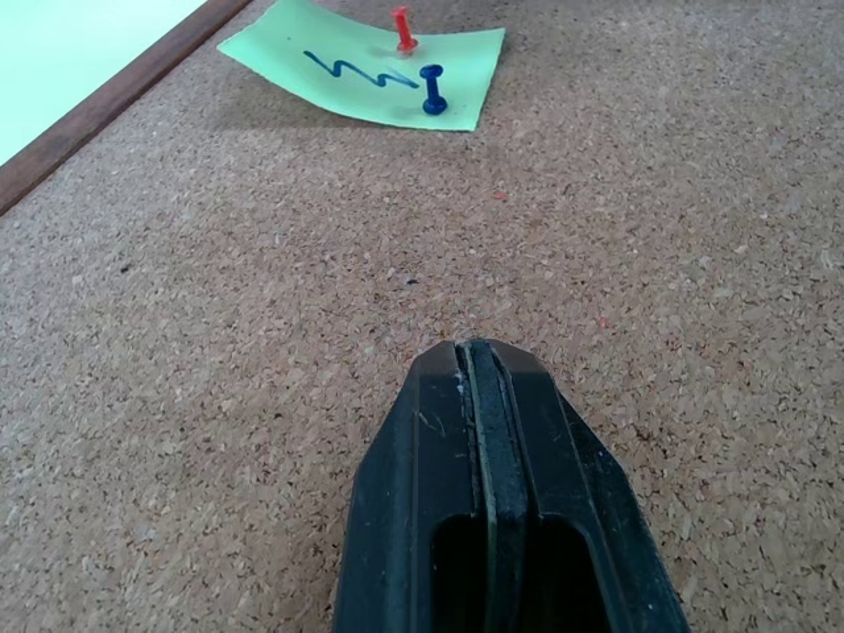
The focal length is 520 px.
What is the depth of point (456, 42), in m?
0.18
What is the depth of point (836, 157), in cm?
12.7
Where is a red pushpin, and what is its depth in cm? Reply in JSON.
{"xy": [405, 46], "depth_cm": 17.7}
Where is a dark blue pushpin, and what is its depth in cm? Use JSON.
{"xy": [435, 104], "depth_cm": 15.7}
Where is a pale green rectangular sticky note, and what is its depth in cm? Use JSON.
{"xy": [300, 45], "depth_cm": 17.1}
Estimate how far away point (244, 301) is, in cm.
12.6
